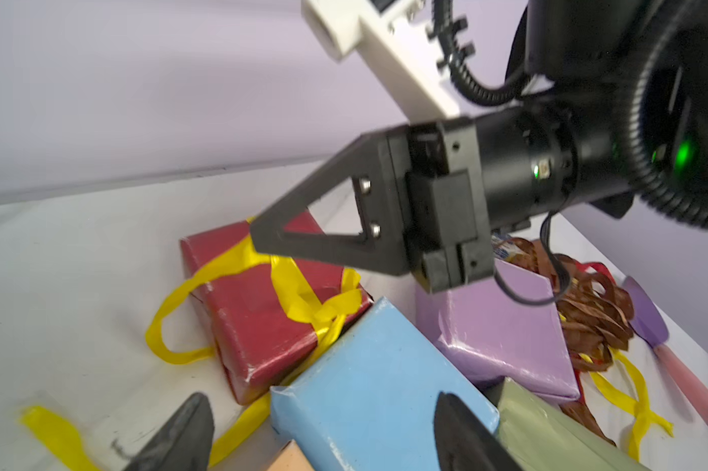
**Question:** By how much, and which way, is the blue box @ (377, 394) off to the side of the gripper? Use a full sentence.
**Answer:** To line the gripper up with the blue box @ (377, 394), it needs to move 38 millimetres right.

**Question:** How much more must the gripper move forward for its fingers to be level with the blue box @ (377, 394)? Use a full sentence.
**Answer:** Projected onto the approach axis, the distance from the fingertips to the blue box @ (377, 394) comes to 117 millimetres.

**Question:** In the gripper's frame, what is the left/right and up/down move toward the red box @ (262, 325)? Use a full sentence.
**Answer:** To line the gripper up with the red box @ (262, 325) in its own frame, it should move 55 millimetres left and 110 millimetres down.

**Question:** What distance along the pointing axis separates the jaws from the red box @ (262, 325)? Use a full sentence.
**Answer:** The forward offset of the red box @ (262, 325) from the gripper's fingertips along the approach axis is 151 millimetres.

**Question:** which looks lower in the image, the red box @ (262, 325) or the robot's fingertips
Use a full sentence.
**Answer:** The robot's fingertips are lower in the image.

